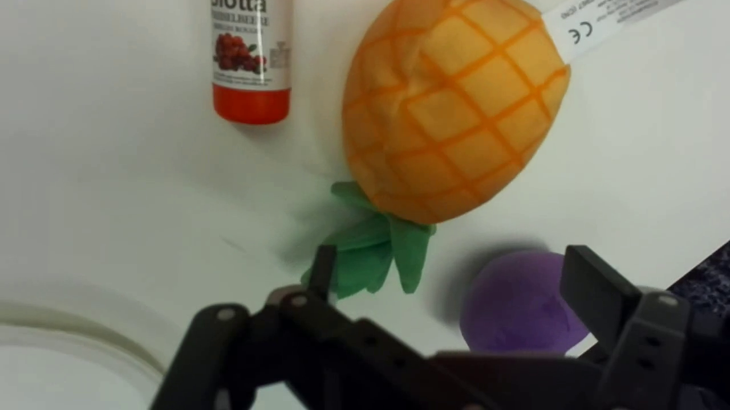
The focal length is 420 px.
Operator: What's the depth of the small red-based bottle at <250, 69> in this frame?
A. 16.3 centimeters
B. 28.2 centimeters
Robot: A.
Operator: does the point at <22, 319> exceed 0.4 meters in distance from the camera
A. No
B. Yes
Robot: A.
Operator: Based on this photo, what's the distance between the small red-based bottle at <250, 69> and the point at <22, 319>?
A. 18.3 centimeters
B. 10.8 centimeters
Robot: A.
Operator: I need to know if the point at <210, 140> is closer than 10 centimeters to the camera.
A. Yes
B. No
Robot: B.
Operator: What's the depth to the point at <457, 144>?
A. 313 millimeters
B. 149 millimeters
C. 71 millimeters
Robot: B.
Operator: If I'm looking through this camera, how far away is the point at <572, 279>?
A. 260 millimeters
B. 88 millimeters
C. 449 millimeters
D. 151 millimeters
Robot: D.
